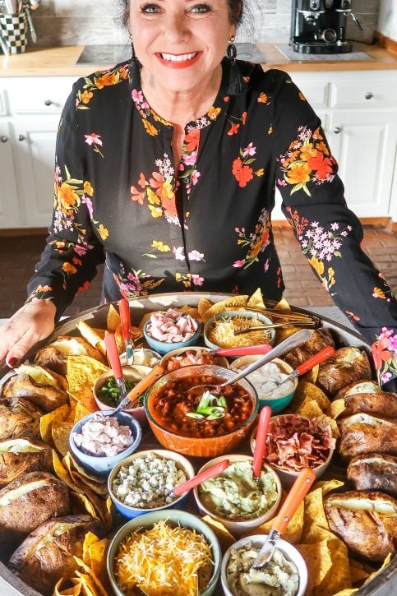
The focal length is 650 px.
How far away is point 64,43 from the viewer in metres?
3.91

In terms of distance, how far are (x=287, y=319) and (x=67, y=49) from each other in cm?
306

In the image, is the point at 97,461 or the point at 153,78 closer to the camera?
the point at 97,461

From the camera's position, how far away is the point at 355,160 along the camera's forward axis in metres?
3.68

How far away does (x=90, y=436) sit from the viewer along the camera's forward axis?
103cm

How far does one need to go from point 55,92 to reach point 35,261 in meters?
0.93

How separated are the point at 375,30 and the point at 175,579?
3968 mm

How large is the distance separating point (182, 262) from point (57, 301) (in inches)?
12.9

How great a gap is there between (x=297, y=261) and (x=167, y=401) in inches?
104

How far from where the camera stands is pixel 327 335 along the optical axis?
1.26 meters

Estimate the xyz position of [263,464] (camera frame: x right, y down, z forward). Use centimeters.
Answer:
(10, 25, 99)

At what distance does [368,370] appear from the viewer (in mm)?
1184

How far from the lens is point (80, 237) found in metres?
1.48

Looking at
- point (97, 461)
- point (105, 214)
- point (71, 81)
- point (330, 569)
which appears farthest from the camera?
point (71, 81)

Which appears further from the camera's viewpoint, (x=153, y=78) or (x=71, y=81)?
(x=71, y=81)

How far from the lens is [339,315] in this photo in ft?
4.84

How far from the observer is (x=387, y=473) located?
3.10 ft

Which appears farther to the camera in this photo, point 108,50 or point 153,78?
point 108,50

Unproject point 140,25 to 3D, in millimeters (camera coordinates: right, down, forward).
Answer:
(-113, -534, 1230)

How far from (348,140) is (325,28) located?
26.1 inches

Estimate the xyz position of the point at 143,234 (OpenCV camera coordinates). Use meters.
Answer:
(-0.13, -0.15, 1.51)

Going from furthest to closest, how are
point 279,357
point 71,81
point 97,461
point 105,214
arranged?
point 71,81 → point 105,214 → point 279,357 → point 97,461

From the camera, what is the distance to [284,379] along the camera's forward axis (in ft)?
3.80
